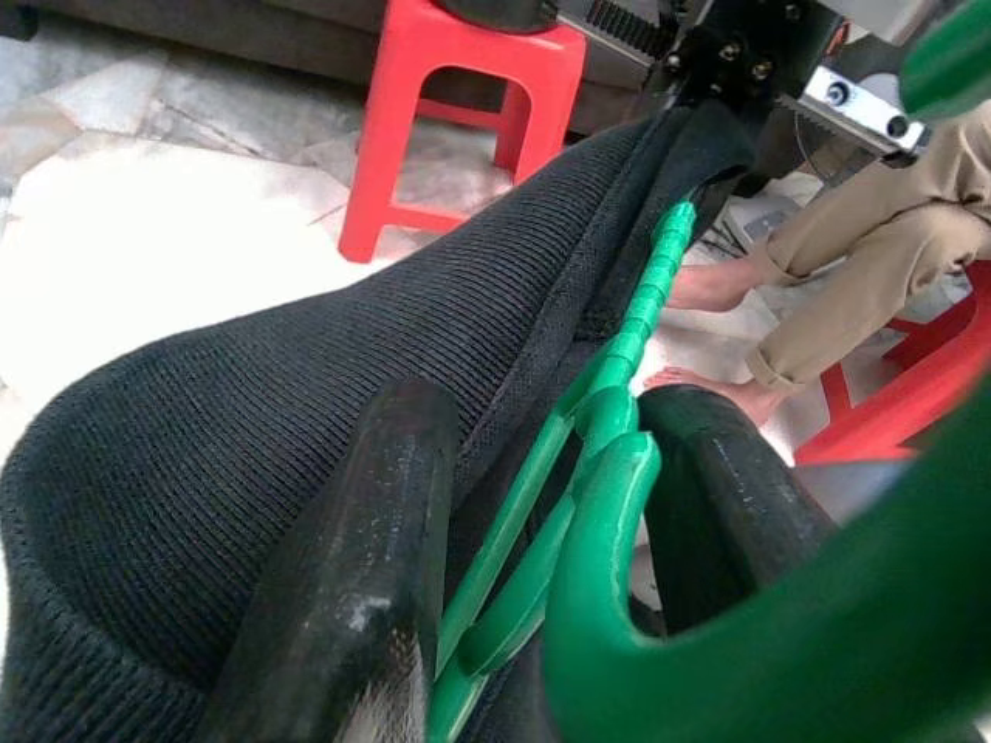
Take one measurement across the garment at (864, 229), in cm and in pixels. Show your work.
True size ≈ 17.6 cm
Endpoints: (837, 189), (911, 296)
Apparent size = sqrt((911 - 837)^2 + (296 - 189)^2) = 130 px
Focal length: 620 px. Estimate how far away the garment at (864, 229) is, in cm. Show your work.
Depth = focal length * true size / apparent size = 620 * 17.6 / 130 = 83.9 cm
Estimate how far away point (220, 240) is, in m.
0.953
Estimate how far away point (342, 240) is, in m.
1.006
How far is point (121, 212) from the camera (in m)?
0.924
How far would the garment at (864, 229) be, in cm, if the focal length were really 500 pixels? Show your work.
Depth = focal length * true size / apparent size = 500 * 17.6 / 130 = 67.7 cm
